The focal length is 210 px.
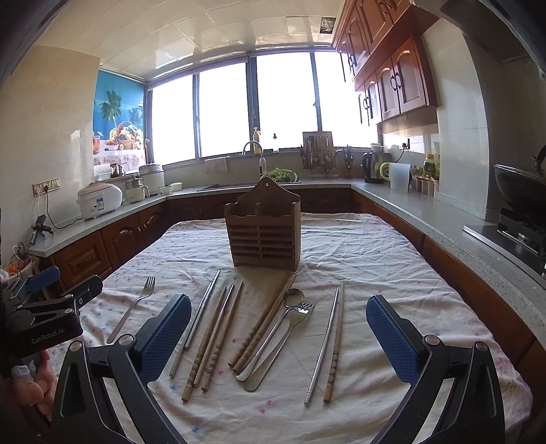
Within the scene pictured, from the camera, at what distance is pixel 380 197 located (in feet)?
2.775

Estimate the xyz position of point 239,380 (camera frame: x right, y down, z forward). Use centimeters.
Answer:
(-4.3, 16.3, 19.0)

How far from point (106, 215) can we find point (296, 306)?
1352mm

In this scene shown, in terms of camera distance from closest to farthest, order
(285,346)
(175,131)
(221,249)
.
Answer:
(285,346), (221,249), (175,131)

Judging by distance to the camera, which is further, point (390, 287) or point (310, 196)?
point (310, 196)

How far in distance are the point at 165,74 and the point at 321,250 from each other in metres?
2.772

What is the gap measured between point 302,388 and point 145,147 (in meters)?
2.740

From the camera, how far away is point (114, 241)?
97.7 centimetres

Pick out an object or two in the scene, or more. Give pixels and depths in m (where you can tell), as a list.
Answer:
- spoon [273, 333]: 0.264 m
- wooden utensil holder [264, 232]: 0.415 m
- stove [520, 232]
- lone steel fork [146, 289]: 0.365 m

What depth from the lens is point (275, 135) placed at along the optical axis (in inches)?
73.53

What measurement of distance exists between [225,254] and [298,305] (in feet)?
0.882

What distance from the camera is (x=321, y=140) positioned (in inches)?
64.47

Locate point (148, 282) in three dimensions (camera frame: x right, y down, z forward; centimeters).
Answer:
(-27.6, 10.4, 38.1)

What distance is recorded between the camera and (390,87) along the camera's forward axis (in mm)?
953

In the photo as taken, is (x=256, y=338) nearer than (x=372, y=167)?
Yes

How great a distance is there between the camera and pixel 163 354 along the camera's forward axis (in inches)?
2.80

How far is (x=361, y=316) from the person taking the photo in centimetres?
27.6

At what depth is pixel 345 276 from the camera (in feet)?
1.265
